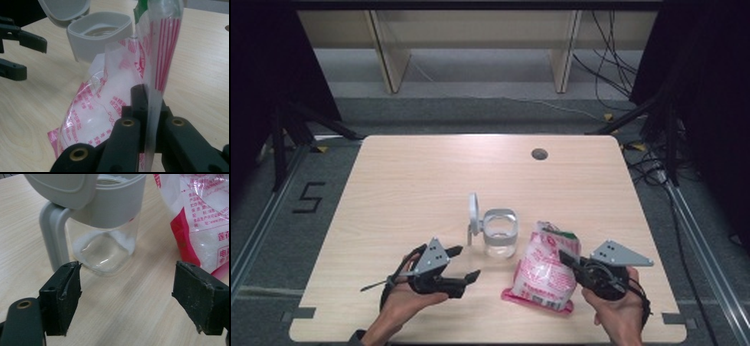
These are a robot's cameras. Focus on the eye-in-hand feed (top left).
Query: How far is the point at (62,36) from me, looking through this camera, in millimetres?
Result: About 439 mm
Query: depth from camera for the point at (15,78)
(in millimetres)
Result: About 201 mm
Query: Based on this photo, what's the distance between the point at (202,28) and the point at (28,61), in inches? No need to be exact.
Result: About 17 in
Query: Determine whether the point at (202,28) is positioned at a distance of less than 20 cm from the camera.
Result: No
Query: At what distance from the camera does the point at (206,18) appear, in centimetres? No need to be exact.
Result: About 40 cm
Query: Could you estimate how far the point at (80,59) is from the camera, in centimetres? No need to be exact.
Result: About 22 cm
